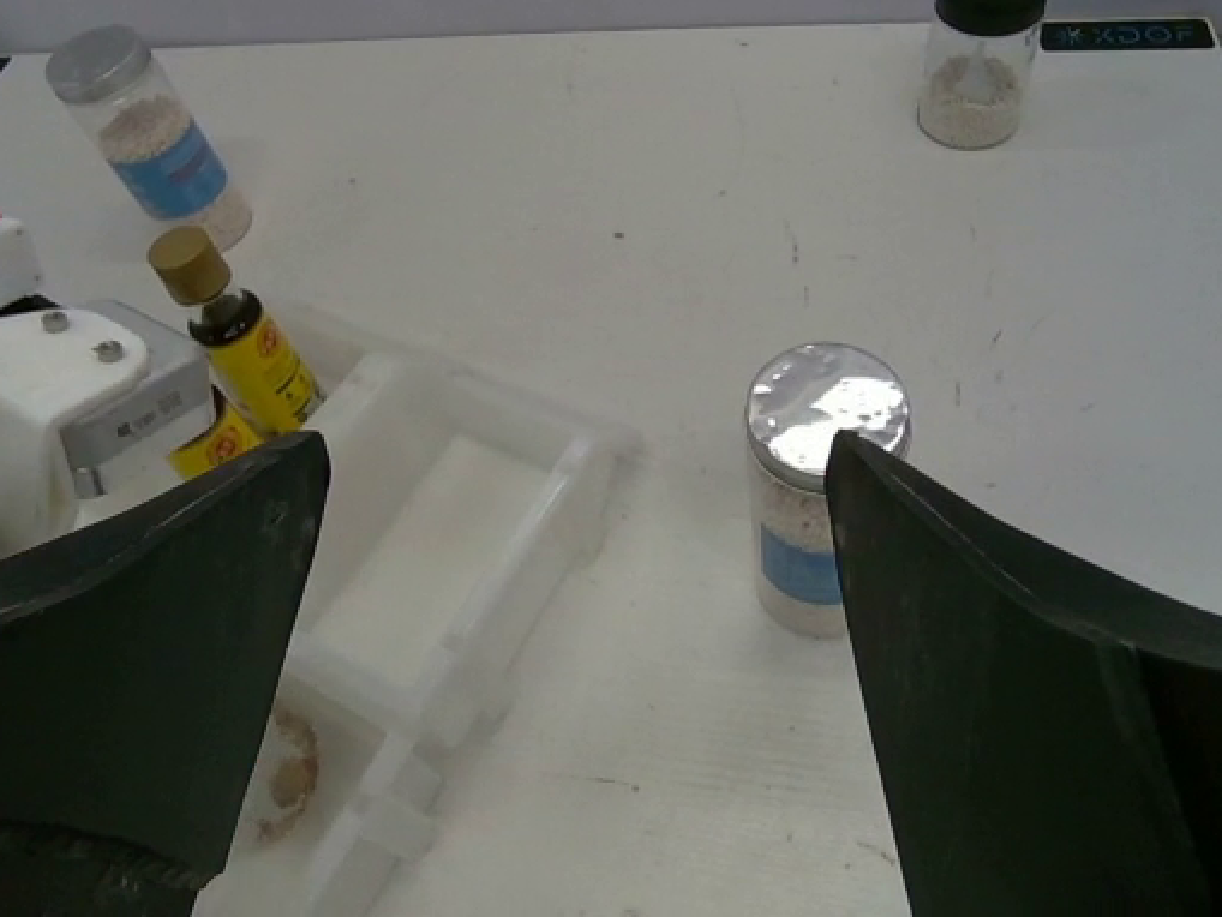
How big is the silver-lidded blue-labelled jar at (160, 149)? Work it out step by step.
Real size ~ 15.6 cm
Opposite edges: (76, 37), (232, 244)
Size in the image = sqrt((232 - 76)**2 + (244 - 37)**2) = 259 px
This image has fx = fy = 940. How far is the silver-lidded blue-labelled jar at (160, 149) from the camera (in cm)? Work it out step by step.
Distance = focal length * real size / size in the image = 940 * 15.6 / 259 = 56.6 cm
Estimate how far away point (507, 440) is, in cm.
50.7
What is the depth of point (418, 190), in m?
0.66
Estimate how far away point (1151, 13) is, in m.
0.66
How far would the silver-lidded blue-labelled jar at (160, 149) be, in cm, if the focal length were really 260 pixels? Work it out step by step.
Distance = focal length * real size / size in the image = 260 * 15.6 / 259 = 15.7 cm
